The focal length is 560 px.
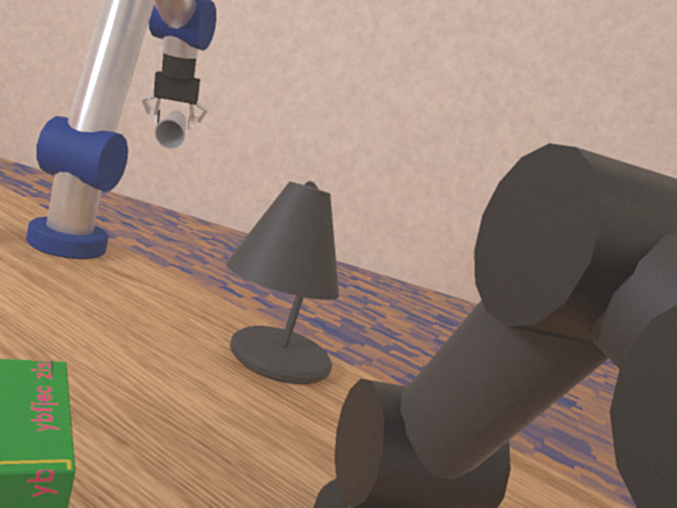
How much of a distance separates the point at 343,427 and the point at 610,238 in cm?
28.2

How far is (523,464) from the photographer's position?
0.70 m

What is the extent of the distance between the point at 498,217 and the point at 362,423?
0.648 ft

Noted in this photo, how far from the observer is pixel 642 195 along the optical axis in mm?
257

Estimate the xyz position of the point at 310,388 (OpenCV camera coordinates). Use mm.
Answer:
(-36, 173, 715)

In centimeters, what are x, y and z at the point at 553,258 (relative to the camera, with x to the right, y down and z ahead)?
(9.9, 0.2, 26.5)

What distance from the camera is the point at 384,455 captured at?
383 millimetres

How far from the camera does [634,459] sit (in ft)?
0.72

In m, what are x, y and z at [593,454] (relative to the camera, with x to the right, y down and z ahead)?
(1.001, 0.788, 2.275)

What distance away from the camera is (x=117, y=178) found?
934mm

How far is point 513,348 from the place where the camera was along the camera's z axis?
1.036 ft

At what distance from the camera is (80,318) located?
702 mm

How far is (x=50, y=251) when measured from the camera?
0.88 metres

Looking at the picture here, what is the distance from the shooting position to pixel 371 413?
0.41 meters

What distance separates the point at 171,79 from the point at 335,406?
82.6cm
